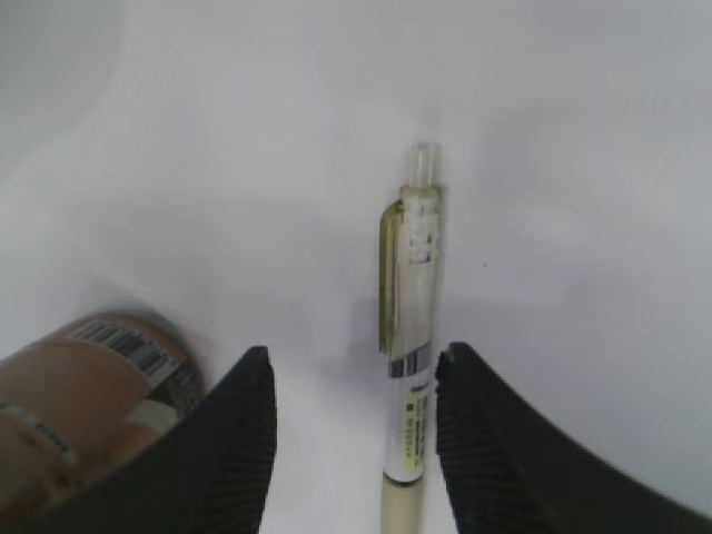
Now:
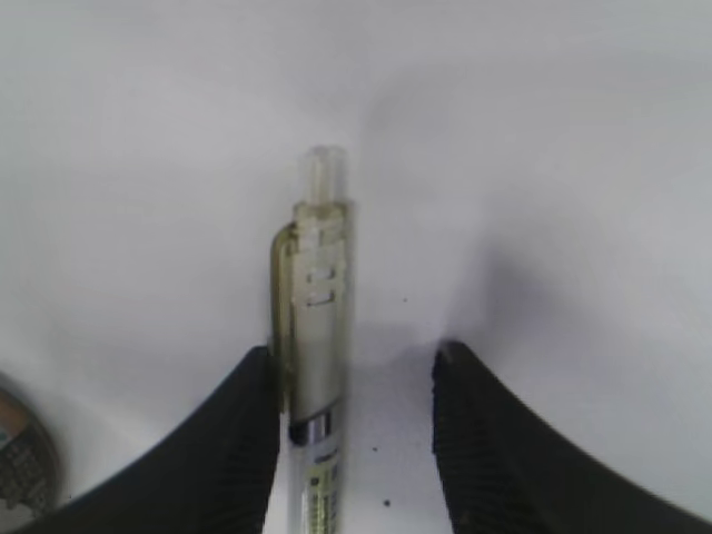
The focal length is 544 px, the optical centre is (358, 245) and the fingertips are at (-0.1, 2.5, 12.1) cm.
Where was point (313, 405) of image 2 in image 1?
[407, 346]
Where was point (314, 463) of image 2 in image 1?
[410, 391]
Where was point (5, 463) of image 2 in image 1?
[175, 383]
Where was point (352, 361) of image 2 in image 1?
[440, 313]
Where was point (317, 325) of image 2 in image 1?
[415, 280]
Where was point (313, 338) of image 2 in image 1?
[410, 292]
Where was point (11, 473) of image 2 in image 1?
[179, 391]
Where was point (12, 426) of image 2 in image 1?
[178, 358]
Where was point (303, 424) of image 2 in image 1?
[399, 360]
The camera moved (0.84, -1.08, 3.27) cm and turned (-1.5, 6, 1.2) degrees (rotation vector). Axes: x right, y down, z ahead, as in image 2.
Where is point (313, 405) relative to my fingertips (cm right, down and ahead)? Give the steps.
In image 1: (407, 346)
Lens distortion: small
With the camera's turn undone = (407, 346) rotated by (1.5, -6, -1.2) degrees = (352, 330)
Parallax in y = 330 - 405 = -75 px
Pixels from centre = 330 - 245 = 85 px
Depth = (focal length × move down - pixels from centre × move ahead) / parallax = (544 × (-1.08) - 85 × 3.27) / (-75) = (-587.52 - 277.95) / (-75) = -865.47 / (-75) = 11.5 cm
Right of the camera = (x - centre x) × depth / focal length = (313 - 358) × 11.5 / 544 = -1.0 cm
Down from the camera = (y - centre y) × depth / focal length = (405 - 245) × 11.5 / 544 = 3.4 cm
Offset = (right, down, depth) - fingertips = (-1.0, 3.4, 11.5) - (-0.1, 2.5, 12.1) = (-0.9, 0.9, -0.6) cm
Is that point where the fingertips would close? yes
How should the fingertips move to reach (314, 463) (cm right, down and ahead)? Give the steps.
In image 1: (410, 391)
Lens distortion: small
With the camera's turn undone = (410, 391) rotated by (1.5, -6, -1.2) degrees = (356, 375)
Parallax in y = 375 - 463 = -88 px
Pixels from centre = 375 - 245 = 130 px
Depth = (focal length × move down - pixels from centre × move ahead) / parallax = (544 × (-1.08) - 130 × 3.27) / (-88) = (-587.52 - 425.1) / (-88) = -1012.62 / (-88) = 11.5 cm
Right of the camera = (x - centre x) × depth / focal length = (314 - 358) × 11.5 / 544 = -0.9 cm
Down from the camera = (y - centre y) × depth / focal length = (463 - 245) × 11.5 / 544 = 4.6 cm
Offset = (right, down, depth) - fingertips = (-0.9, 4.6, 11.5) - (-0.1, 2.5, 12.1) = (-0.8, 2.1, -0.6) cm
Is that point where the fingertips would close? maybe
